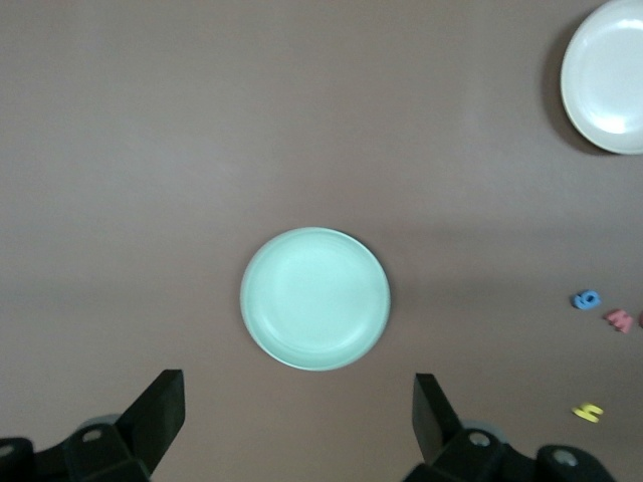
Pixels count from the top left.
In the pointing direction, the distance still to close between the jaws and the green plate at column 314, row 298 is 38.6 cm.
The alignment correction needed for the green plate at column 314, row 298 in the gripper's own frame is 0.4 cm left and 4.7 cm down.
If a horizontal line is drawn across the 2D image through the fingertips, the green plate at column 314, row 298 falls above it.
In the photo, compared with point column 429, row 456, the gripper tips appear higher.
